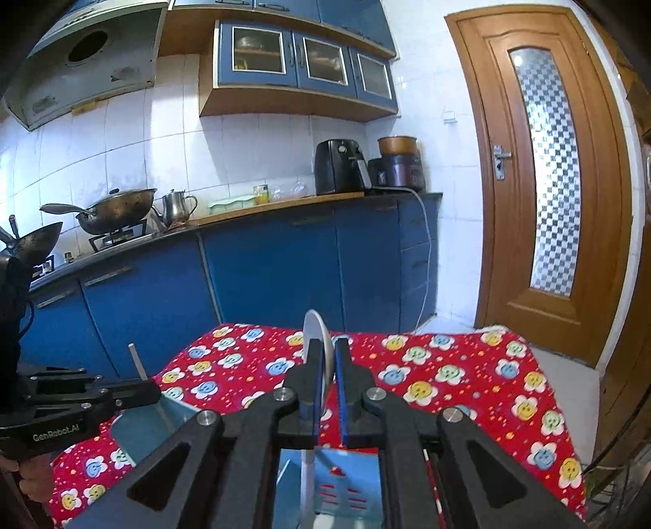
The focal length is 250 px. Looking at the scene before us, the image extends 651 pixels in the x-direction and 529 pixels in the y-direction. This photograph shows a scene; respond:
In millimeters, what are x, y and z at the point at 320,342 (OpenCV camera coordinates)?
(-2, 27, 112)

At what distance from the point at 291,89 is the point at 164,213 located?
75.5 centimetres

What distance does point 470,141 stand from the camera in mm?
996

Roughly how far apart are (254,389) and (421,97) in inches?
62.93

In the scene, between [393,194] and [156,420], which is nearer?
[156,420]

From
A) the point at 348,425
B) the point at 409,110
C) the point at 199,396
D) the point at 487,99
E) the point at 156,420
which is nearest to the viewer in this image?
the point at 348,425

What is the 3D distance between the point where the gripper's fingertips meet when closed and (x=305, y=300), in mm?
742

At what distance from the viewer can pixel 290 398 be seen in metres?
0.076

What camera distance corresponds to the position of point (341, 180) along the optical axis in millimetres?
1074

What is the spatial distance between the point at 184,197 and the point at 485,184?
56.40 inches

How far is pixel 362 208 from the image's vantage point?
36.97 inches

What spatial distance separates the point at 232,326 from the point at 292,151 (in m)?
1.100

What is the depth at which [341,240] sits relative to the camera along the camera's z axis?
0.909 metres

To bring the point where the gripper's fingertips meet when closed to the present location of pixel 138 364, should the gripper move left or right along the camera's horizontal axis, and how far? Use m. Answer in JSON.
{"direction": "left", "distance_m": 0.141}

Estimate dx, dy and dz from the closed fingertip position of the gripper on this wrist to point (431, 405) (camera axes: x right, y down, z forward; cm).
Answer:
(11.5, 9.9, 10.5)

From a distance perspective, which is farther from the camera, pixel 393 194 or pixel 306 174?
pixel 306 174

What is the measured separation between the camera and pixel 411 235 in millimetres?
1180

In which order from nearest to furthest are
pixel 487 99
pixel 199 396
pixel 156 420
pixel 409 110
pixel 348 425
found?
pixel 348 425
pixel 156 420
pixel 199 396
pixel 487 99
pixel 409 110

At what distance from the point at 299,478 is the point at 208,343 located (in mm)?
353

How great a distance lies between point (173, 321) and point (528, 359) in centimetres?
79.1

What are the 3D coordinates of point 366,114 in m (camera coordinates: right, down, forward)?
(0.249, -1.041, 1.282)

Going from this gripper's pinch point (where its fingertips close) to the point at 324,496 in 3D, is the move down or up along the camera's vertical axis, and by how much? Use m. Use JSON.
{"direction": "down", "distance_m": 0.116}

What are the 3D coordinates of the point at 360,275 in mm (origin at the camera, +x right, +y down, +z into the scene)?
(140, -29, 1014)

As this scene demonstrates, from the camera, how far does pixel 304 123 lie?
1.219 m

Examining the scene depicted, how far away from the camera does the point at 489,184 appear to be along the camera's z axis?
3.290 ft

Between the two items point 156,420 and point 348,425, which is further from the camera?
point 156,420

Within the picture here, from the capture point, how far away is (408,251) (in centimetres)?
119.1
